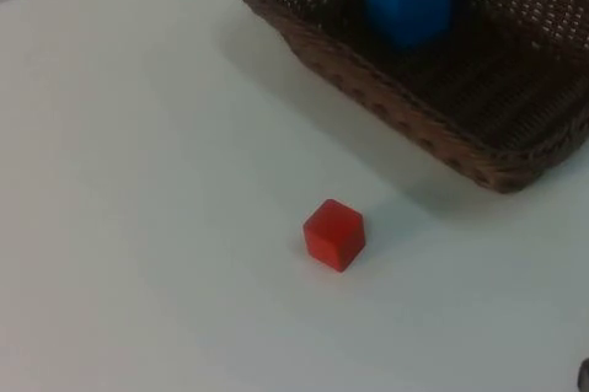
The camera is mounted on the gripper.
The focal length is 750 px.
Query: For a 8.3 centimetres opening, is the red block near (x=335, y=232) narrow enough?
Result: yes
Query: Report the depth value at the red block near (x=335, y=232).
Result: Roughly 463 millimetres from the viewpoint.
